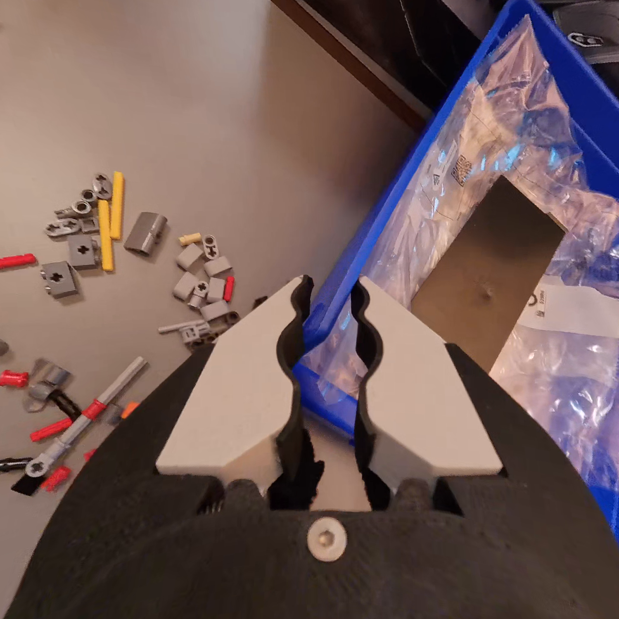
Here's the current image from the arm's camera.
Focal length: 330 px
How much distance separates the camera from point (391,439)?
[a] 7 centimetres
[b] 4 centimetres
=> a
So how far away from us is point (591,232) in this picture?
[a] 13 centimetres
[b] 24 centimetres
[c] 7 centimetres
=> b
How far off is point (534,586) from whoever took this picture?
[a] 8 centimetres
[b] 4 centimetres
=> b
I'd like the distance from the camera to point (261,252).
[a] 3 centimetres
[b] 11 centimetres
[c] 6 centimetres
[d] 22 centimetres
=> d
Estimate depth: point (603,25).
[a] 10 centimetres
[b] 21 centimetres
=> b
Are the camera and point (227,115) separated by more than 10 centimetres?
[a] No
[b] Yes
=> b
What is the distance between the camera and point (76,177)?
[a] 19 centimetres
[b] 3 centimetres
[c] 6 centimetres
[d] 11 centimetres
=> a
